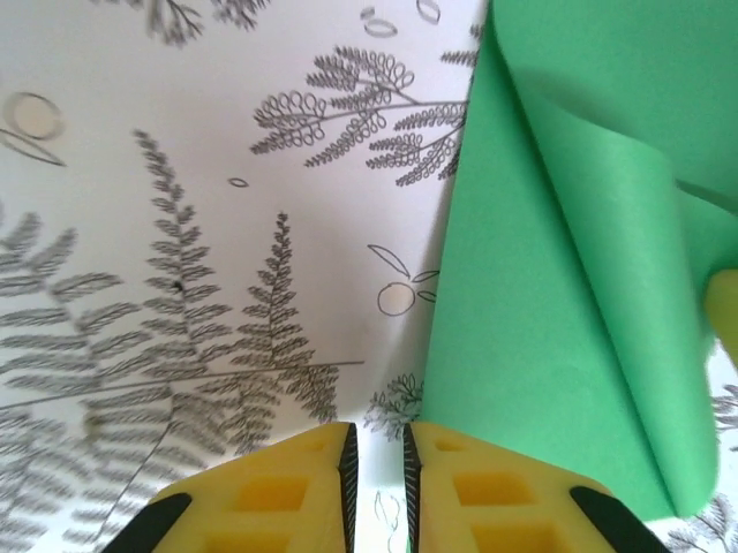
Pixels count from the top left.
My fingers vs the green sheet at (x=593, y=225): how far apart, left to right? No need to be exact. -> right: 2 inches
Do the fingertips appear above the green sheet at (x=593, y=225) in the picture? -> no
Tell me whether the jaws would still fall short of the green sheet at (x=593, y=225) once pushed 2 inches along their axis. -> no
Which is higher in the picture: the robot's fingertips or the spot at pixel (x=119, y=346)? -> the spot at pixel (x=119, y=346)
